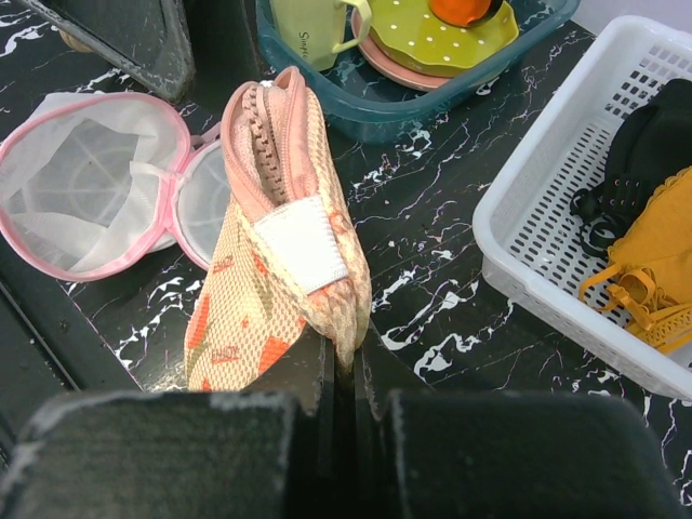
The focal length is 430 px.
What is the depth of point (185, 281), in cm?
39.6
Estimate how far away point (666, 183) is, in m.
0.400
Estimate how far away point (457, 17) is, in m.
0.518
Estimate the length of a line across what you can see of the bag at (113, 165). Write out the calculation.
Physical size ≈ 15.2 cm
Edge pixels: (112, 94), (115, 273)
Size in the image = √((115 - 112)² + (273 - 94)²) = 179 px
